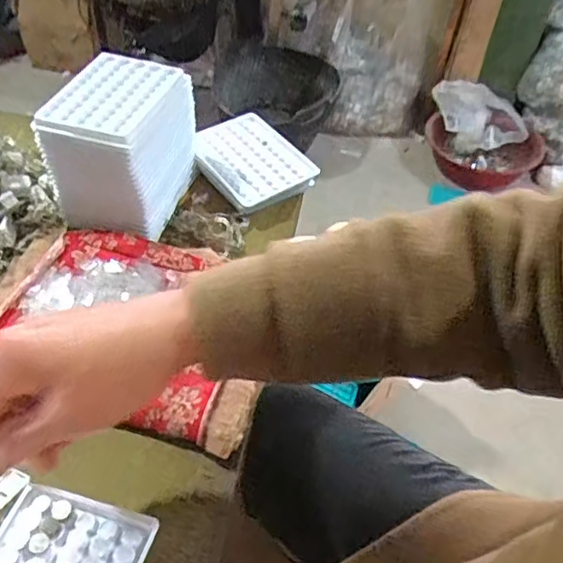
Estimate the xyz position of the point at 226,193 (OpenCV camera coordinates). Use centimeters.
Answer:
(-5.5, -8.9, 58.4)

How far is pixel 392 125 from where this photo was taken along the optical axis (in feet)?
6.549

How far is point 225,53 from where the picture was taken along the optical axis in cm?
176.9

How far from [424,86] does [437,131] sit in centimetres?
28.0

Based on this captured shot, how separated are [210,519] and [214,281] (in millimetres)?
181

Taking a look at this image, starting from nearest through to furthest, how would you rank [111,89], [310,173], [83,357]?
[83,357] < [111,89] < [310,173]

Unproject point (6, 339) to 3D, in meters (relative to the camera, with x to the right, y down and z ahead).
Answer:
(-0.133, 0.028, 0.281)

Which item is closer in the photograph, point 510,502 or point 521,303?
point 521,303

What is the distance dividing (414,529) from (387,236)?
26.2cm

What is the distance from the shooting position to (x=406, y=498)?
1.534 ft

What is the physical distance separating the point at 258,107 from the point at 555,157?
0.947m

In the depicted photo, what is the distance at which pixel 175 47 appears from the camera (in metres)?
1.716

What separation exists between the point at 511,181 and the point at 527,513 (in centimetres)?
155.7

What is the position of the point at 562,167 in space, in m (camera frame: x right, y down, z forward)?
(0.863, -0.350, 1.788)

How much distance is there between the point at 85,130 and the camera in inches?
18.49

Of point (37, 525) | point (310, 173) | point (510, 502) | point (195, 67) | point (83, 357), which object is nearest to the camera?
point (83, 357)

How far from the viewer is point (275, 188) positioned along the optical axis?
591mm

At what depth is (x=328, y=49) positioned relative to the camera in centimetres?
193.4

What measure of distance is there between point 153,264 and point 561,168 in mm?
1648

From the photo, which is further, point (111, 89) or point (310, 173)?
point (310, 173)

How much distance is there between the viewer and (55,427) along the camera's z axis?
0.930ft

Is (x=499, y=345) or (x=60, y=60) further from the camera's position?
(x=60, y=60)

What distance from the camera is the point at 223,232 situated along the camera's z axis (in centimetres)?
54.6
